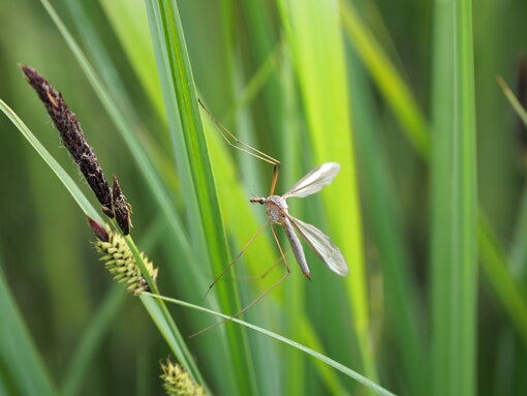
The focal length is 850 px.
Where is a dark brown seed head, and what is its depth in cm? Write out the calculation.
Position in the image: (71, 136)
Endpoints: (25, 65), (113, 216)
Span in the image = √((113 - 25)² + (216 - 65)²) = 175 px
Actual span ≈ 3.1 cm
Depth = focal length × actual span / span in the image = 850 × 3.1 / 175 = 15.1 cm
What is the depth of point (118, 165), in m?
0.305
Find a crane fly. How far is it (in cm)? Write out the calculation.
Position in the image: (286, 218)
Endpoints: (199, 100), (309, 278)
Span in the image = √((309 - 199)² + (278 - 100)²) = 209 px
Actual span ≈ 5.1 cm
Depth = focal length × actual span / span in the image = 850 × 5.1 / 209 = 20.7 cm
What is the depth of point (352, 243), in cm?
23.0
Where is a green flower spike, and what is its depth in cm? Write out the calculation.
Position in the image: (121, 260)
Endpoints: (88, 218), (149, 291)
Span in the image = √((149 - 88)² + (291 - 218)²) = 95 px
Actual span ≈ 1.8 cm
Depth = focal length × actual span / span in the image = 850 × 1.8 / 95 = 16.1 cm
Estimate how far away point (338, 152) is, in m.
0.226
